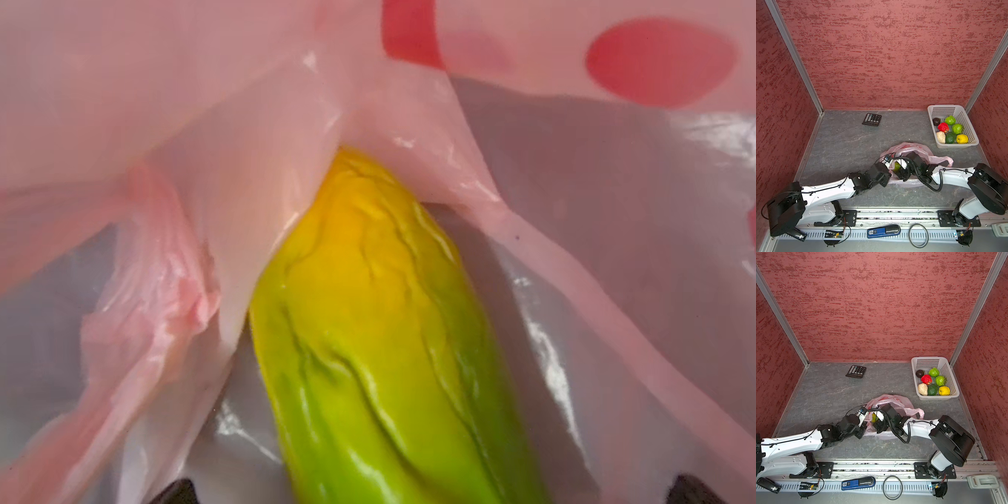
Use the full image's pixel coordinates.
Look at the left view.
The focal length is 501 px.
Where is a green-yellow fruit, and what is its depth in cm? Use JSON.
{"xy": [398, 381], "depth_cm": 9.6}
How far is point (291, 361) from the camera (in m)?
0.101
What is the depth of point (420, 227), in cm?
11.3
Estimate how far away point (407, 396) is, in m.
0.095
